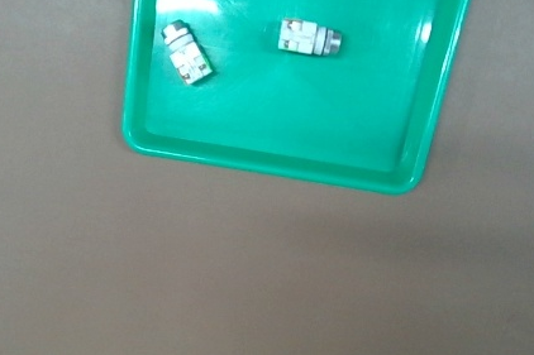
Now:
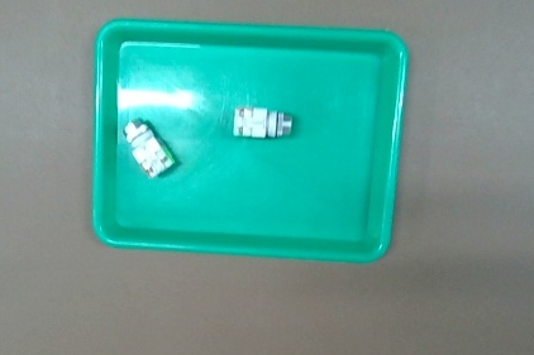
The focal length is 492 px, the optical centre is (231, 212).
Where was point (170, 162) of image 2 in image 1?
[207, 70]
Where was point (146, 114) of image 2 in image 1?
[186, 16]
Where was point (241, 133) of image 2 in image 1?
[286, 46]
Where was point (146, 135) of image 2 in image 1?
[185, 39]
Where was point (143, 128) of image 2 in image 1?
[183, 31]
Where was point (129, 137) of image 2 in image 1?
[168, 39]
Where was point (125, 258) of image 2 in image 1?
[151, 166]
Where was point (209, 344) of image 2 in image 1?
[227, 259]
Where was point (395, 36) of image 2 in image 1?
out of view
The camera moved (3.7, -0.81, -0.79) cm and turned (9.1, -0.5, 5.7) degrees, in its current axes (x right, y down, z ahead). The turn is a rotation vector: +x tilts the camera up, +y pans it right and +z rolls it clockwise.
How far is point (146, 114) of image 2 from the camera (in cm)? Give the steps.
Match in image 1: (186, 16)
Lens distortion: small
Without the rotation = (186, 16) rotated by (-9.1, 0.5, -5.7) degrees = (178, 107)
Disparity in x = 178 - 146 = 32 px
Pixels from centre = 178 - 231 = -53 px
Depth = (focal length * move right - pixels from centre * move ahead) / disparity = (492 * 3.7 - (-53) * (-0.79)) / 32 = (1820.4 - 41.87) / 32 = 1778.53 / 32 = 55.6 cm
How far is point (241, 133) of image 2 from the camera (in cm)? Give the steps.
Match in image 1: (286, 46)
Lens distortion: small
Without the rotation = (286, 46) rotated by (-9.1, 0.5, -5.7) degrees = (276, 124)
Disparity in x = 276 - 241 = 35 px
Pixels from centre = 276 - 231 = 45 px
Depth = (focal length * move right - pixels from centre * move ahead) / disparity = (492 * 3.7 - 45 * (-0.79)) / 35 = (1820.4 - (-35.55)) / 35 = 1855.95 / 35 = 53.0 cm
